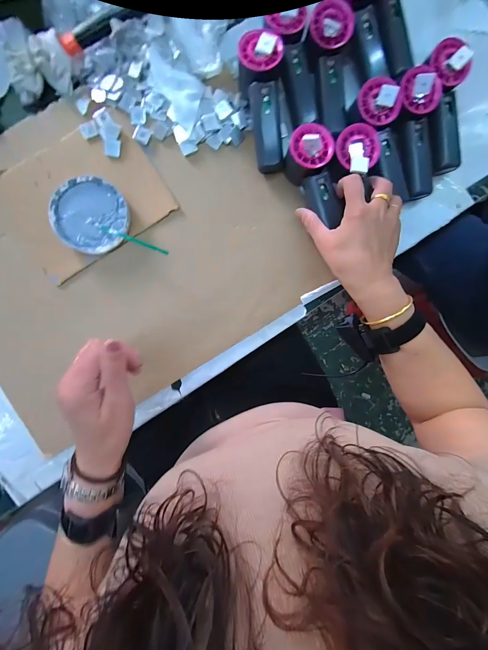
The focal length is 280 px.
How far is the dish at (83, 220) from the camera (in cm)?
38.5
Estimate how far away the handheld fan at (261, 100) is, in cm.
37.6
